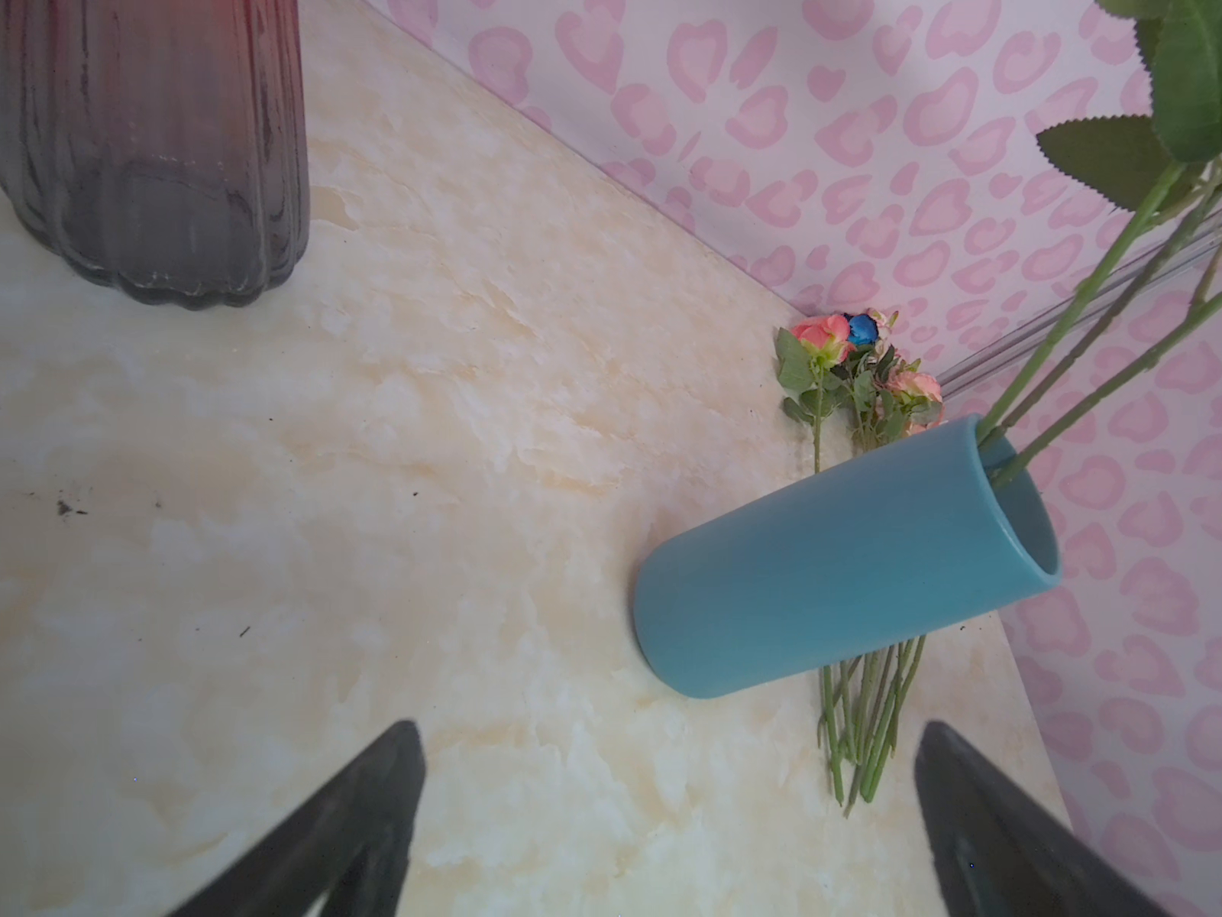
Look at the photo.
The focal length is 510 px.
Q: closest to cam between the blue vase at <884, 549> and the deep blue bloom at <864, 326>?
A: The blue vase.
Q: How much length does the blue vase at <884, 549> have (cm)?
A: 22.2 centimetres.
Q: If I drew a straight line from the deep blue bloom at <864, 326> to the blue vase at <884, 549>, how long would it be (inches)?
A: 20.5 inches.
